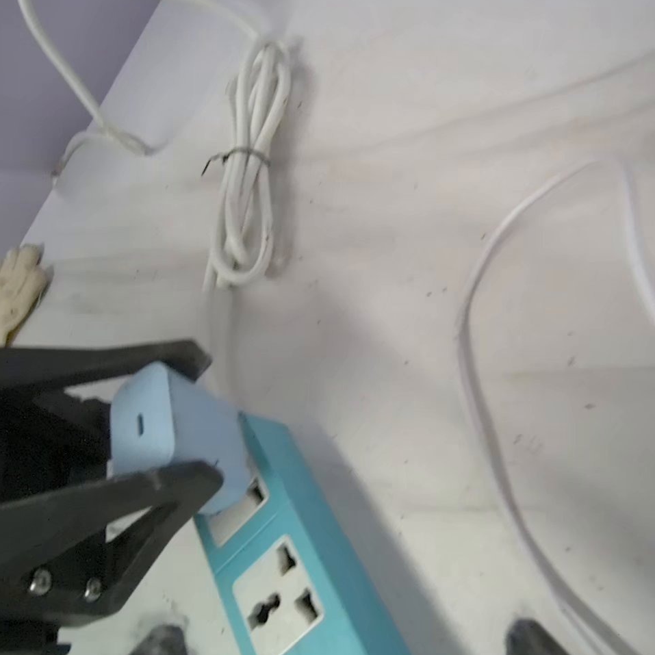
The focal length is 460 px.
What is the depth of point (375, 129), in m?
0.26
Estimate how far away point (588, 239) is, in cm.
18.7
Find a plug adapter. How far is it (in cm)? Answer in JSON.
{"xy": [174, 440], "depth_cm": 15.8}
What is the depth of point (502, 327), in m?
0.20
